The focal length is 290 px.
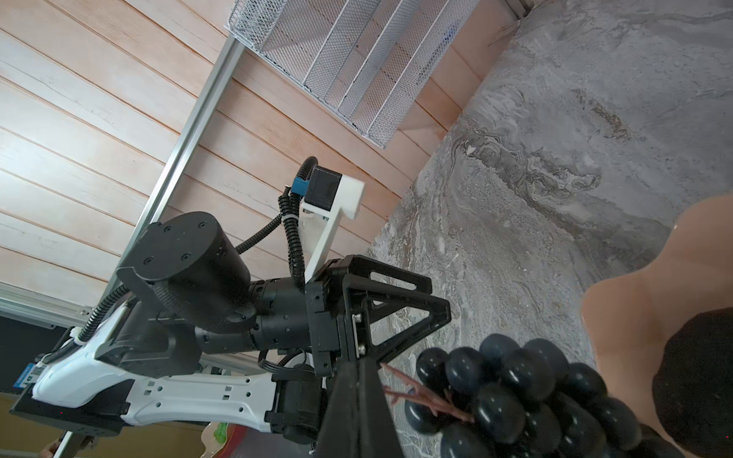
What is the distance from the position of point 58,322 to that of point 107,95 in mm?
457

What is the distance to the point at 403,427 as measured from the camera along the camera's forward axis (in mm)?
410

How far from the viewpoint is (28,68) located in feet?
1.388

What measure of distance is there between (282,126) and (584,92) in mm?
508

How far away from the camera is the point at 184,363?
0.772ft

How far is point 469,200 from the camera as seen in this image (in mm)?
483

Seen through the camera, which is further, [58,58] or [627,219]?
[58,58]

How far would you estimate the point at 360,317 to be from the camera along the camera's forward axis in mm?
199

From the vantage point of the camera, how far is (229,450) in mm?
756

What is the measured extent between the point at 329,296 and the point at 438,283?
293mm

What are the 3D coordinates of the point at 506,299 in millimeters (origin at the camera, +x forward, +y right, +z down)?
(368, 174, 81)

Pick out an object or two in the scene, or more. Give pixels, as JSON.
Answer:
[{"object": "stem", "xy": [424, 398]}]

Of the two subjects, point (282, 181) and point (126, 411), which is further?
point (282, 181)

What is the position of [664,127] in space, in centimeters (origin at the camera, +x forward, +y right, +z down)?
(30.7, 31.0, -10.0)

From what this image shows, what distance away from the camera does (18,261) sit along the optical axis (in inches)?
20.97

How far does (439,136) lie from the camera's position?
686mm

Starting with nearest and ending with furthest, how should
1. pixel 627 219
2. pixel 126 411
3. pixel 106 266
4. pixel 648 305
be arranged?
pixel 648 305 < pixel 627 219 < pixel 126 411 < pixel 106 266

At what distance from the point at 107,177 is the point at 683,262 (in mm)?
798
